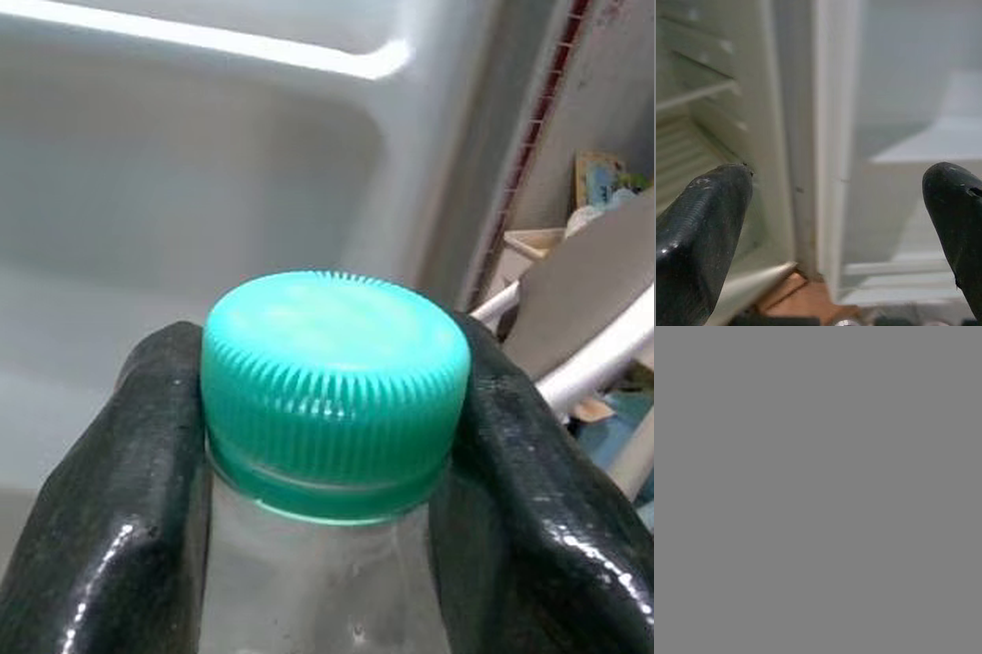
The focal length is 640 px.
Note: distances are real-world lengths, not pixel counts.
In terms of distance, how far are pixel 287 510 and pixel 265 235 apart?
0.23 metres

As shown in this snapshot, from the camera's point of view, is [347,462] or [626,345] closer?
[347,462]

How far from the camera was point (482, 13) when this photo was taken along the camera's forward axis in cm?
19.8

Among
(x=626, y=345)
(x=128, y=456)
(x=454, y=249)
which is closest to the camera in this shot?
(x=128, y=456)

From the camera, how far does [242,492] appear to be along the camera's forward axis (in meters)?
0.07

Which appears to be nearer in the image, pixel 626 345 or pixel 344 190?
pixel 344 190

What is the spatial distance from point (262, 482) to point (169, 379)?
15 mm

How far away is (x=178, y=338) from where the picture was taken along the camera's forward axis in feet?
0.26

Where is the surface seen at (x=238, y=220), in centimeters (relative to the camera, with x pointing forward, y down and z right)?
(28.9, -4.9, -4.1)

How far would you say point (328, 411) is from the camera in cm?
6.4

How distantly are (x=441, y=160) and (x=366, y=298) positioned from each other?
0.15m

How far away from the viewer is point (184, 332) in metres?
0.08

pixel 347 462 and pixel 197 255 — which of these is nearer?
pixel 347 462

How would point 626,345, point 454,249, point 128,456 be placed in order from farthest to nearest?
point 626,345, point 454,249, point 128,456

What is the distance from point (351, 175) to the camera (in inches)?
9.62

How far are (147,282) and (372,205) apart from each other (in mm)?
127

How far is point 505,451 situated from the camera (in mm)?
66

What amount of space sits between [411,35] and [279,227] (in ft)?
0.35

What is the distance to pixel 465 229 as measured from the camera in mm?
239

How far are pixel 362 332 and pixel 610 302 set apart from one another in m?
0.45

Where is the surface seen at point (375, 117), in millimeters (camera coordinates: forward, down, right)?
(223, -73, 17)

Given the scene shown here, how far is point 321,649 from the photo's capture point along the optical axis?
9.2 cm

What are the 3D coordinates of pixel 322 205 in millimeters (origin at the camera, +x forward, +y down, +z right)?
(263, -50, -2)
